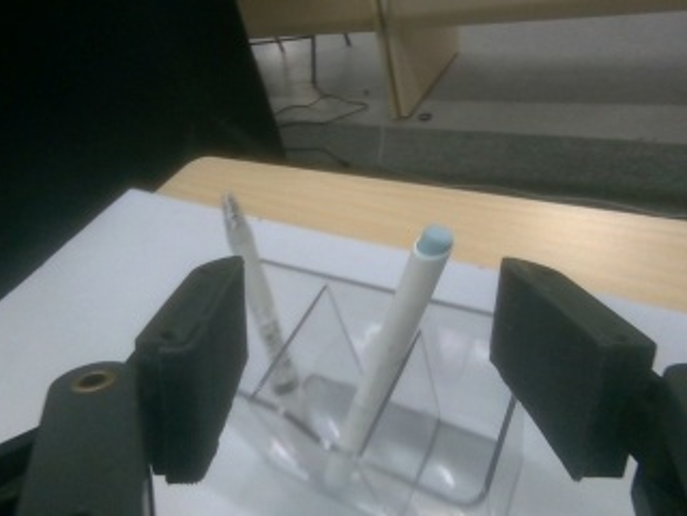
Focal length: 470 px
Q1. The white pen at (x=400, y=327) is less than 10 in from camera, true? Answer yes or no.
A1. Yes

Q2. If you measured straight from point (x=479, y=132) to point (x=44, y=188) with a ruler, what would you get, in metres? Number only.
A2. 1.337

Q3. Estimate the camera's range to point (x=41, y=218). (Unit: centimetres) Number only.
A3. 111.2

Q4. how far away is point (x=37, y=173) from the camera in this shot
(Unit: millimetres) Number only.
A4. 1088

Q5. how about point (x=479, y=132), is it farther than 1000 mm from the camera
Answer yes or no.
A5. Yes

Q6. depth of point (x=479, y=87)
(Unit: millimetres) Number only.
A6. 1841

